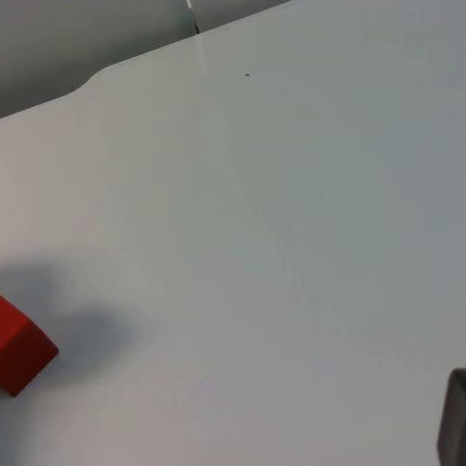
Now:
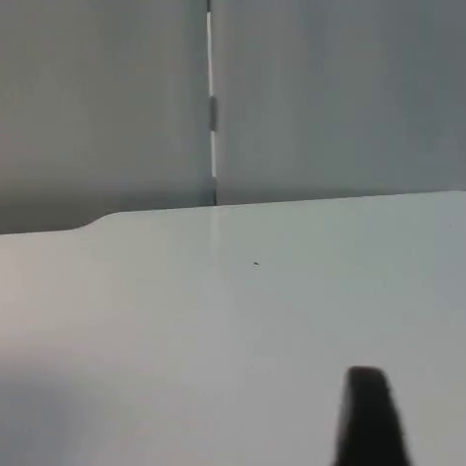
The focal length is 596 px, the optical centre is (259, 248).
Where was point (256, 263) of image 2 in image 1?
[249, 74]
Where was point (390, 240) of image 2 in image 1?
[376, 14]
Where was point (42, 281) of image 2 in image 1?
[58, 144]
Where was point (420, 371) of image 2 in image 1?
[420, 119]
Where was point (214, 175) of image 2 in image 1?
[189, 5]
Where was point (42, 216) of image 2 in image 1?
[44, 95]
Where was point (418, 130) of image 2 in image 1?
out of view
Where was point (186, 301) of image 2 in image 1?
[190, 124]
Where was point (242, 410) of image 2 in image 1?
[260, 196]
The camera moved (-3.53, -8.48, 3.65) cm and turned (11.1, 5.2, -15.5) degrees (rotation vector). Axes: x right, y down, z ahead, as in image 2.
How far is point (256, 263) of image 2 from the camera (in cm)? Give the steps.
In image 1: (249, 74)
Lens distortion: small
Corrected for the turn = (249, 74) rotated by (-11.1, -5.2, 15.5) degrees = (227, 189)
Disparity in y = 189 − 263 = -74 px
Pixels from centre = 189 − 248 = -59 px
Depth = (focal length × move down − pixels from centre × move ahead) ÷ disparity = (596 × (-8.48) − (-59) × 3.65) ÷ (-74) = (-5054.08 − (-215.35)) ÷ (-74) = -4838.73 ÷ (-74) = 65.4 cm
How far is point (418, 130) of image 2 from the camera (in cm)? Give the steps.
In image 1: out of view, so can't triangulate
Depth ≈ 72.3 cm
